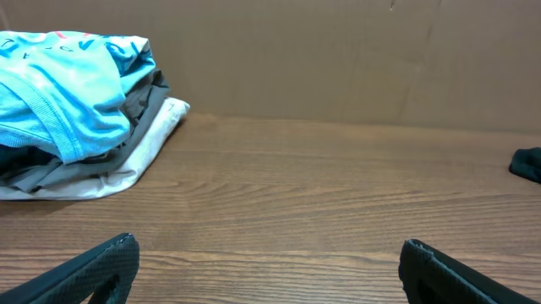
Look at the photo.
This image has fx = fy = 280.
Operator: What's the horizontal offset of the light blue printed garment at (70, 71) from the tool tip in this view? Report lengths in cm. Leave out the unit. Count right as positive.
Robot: -22.5
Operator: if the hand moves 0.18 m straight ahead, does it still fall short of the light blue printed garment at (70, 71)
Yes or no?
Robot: Yes
